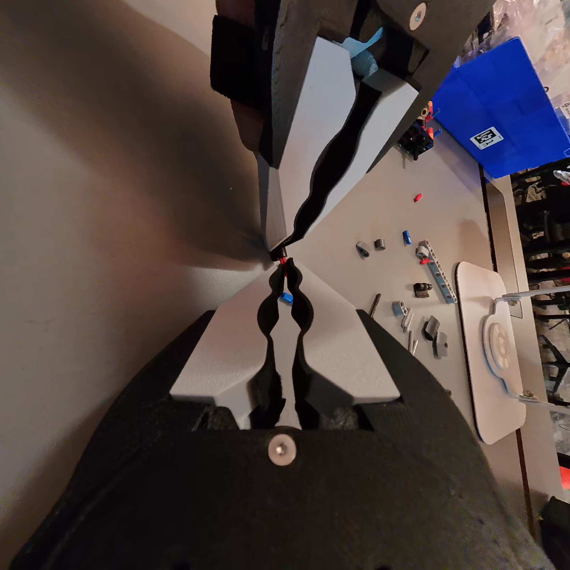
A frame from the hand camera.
Is it the spot at [287, 222] or the spot at [518, 17] that's farther from the camera? Tell me briefly.
Probably the spot at [518, 17].

What depth does the camera see the spot at [272, 223] at? In cm, please. Tell me briefly.
Close to 13.0 cm.

If you measured straight from the spot at [287, 222] to the spot at [18, 524] with a ruler, what would you get? In cm, please. Tell me briefly.
It comes to 16.2 cm.

